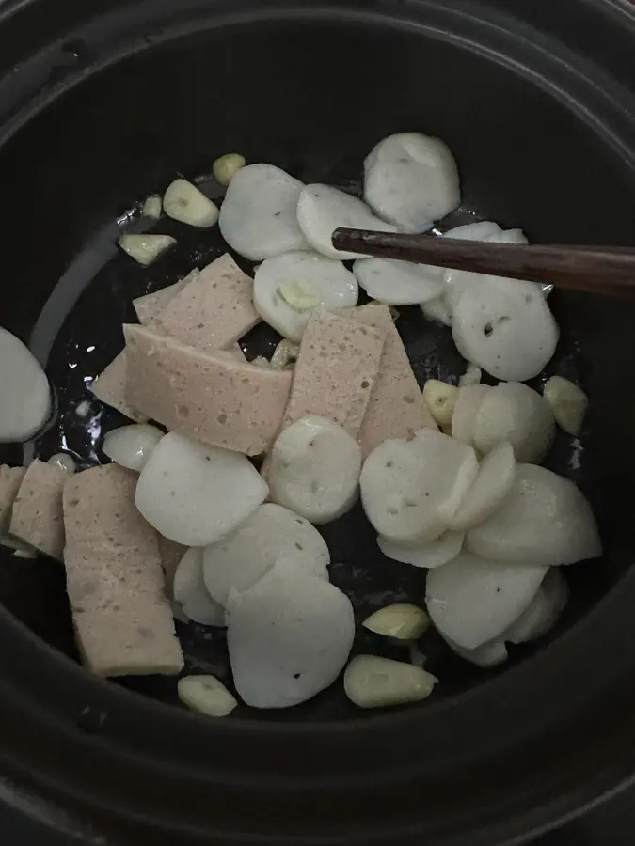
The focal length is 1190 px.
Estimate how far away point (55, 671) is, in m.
0.278
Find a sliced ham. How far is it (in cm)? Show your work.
Pixel: (117, 577)
Edges: (92, 470), (137, 673)
Size in pixels = √((137 − 92)² + (673 − 470)²) = 208 px
True size ≈ 5.6 cm
Distance from the camera = focal length × true size ÷ size in pixels = 1190 × 5.6 ÷ 208 = 32.0 cm
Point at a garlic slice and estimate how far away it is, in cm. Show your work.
Pixel: (386, 681)
Edges: (344, 680), (434, 685)
Size in pixels = √((434 − 344)² + (685 − 680)²) = 90 px
True size ≈ 2.3 cm
Distance from the camera = focal length × true size ÷ size in pixels = 1190 × 2.3 ÷ 90 = 30.4 cm
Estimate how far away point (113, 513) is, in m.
0.330
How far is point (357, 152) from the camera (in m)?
0.387
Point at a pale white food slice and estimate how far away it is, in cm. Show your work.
Pixel: (287, 637)
Edges: (257, 707), (313, 577)
Size in pixels = √((313 − 257)² + (707 − 577)²) = 142 px
True size ≈ 3.7 cm
Distance from the camera = focal length × true size ÷ size in pixels = 1190 × 3.7 ÷ 142 = 31.0 cm
